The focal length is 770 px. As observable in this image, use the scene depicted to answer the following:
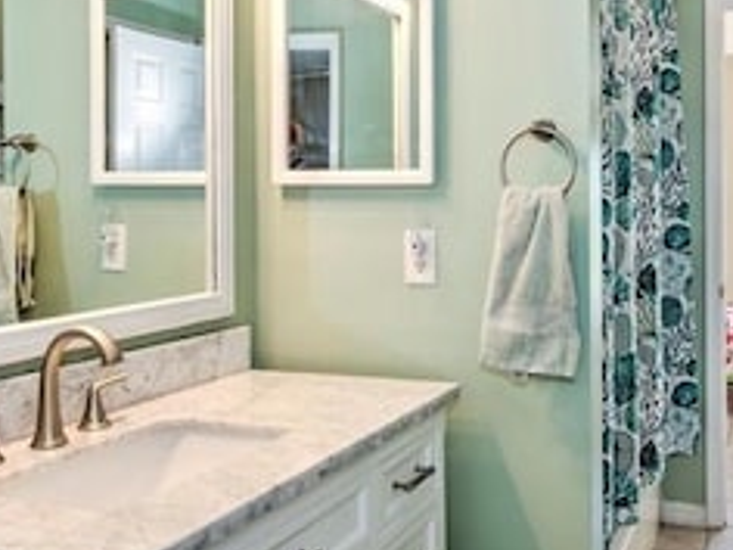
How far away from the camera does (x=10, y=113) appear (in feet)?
4.71

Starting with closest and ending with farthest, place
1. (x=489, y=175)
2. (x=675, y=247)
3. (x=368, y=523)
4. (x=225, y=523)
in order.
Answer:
(x=225, y=523) < (x=368, y=523) < (x=489, y=175) < (x=675, y=247)

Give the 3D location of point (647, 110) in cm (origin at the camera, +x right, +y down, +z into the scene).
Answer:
(97, -57, 246)

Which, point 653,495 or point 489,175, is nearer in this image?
point 489,175

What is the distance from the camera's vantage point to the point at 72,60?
153 centimetres

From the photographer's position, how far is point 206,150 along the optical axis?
5.98 feet

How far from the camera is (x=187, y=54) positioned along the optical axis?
1.75 meters

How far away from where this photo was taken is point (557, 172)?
1605 mm

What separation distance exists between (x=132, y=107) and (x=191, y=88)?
0.52 ft

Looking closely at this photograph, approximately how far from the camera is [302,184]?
190 centimetres

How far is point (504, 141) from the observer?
5.43ft

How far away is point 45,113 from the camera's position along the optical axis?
58.9 inches

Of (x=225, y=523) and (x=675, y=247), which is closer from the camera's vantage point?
(x=225, y=523)

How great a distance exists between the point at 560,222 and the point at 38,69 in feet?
3.36

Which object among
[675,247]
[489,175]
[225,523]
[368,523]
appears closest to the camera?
[225,523]

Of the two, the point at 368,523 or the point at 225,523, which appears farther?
the point at 368,523

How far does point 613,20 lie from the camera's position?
75.7 inches

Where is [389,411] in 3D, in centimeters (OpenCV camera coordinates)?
(6, 25, 151)

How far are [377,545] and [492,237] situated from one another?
66 cm

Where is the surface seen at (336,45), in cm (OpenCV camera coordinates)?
(-5, -56, 182)

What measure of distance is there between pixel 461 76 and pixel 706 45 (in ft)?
5.67

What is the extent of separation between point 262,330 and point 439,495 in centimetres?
62

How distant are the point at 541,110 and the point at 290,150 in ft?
2.07
